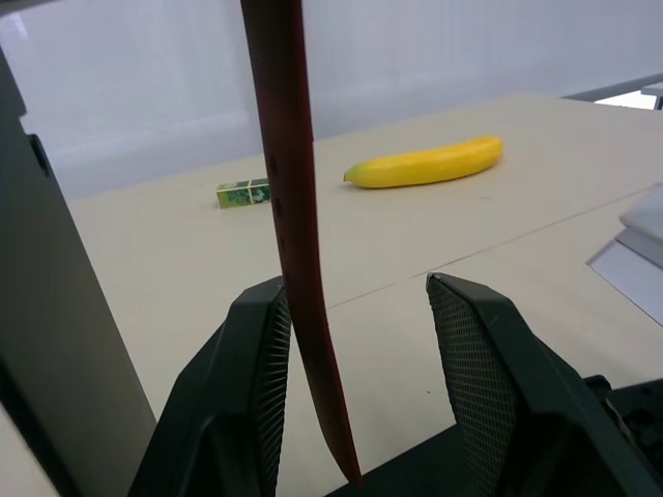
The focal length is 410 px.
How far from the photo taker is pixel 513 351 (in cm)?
6.4

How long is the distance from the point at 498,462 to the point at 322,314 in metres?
0.038

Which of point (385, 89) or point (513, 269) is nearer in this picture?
point (513, 269)

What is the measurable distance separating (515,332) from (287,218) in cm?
4.2

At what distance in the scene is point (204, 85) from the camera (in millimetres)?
678

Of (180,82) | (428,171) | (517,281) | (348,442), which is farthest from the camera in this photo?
(180,82)

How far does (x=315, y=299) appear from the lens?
2.84 inches

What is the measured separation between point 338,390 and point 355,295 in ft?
0.669

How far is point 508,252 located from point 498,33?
657 millimetres

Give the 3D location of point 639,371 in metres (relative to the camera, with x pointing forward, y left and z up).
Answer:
(0.197, -0.151, -0.060)

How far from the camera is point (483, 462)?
72 millimetres

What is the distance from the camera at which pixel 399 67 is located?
0.752 metres

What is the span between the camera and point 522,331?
0.068m

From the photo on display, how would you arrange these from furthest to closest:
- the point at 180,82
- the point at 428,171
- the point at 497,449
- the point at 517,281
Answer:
the point at 180,82, the point at 428,171, the point at 517,281, the point at 497,449

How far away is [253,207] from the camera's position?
458 mm

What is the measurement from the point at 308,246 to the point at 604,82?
106.0cm

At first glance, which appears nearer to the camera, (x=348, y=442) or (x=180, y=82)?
(x=348, y=442)

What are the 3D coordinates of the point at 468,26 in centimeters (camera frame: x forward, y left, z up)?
(75.9, -25.8, 41.7)

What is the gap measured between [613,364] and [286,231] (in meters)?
0.212

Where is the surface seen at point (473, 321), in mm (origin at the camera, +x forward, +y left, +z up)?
(71, -25, -13)

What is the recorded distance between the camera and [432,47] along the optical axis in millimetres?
755

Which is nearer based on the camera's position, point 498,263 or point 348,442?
point 348,442

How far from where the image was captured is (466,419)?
7.9 cm
